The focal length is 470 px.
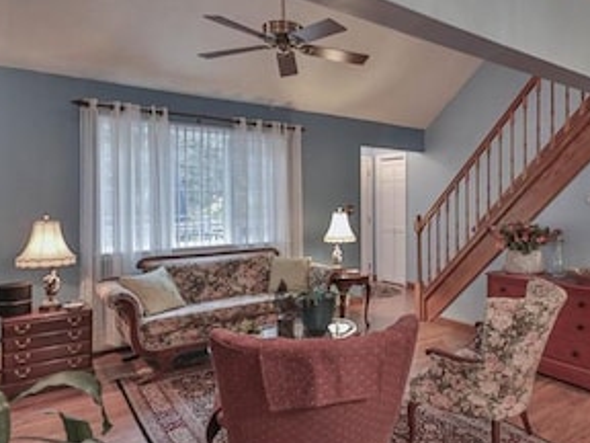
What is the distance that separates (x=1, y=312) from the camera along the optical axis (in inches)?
152

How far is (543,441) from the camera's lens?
249cm

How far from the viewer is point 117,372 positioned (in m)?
4.17

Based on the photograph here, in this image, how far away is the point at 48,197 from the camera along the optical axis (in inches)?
179

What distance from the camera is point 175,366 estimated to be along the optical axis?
4236 millimetres

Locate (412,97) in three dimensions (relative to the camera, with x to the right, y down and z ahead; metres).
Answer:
(1.59, -1.61, 5.98)

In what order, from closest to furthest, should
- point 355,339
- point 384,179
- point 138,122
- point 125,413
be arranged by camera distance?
point 355,339
point 125,413
point 138,122
point 384,179

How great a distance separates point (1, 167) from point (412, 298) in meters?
4.76

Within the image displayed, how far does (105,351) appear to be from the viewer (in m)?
4.63

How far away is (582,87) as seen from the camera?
246 cm

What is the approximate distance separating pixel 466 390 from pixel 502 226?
1.86 meters

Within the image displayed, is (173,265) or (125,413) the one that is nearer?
(125,413)

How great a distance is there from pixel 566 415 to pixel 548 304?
1120 mm

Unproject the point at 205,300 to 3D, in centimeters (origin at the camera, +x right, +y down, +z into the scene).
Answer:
(-76, 73, 460)

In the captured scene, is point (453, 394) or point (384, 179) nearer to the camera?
point (453, 394)

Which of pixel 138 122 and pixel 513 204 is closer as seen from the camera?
pixel 513 204

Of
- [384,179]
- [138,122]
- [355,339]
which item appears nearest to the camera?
[355,339]

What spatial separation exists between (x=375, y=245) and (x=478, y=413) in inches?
228

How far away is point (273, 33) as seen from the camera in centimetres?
312

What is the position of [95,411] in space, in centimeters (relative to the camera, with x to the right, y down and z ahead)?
(-126, 126, 343)

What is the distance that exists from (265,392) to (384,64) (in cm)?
455

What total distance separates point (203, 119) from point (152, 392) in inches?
106

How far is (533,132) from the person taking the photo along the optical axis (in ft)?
14.3
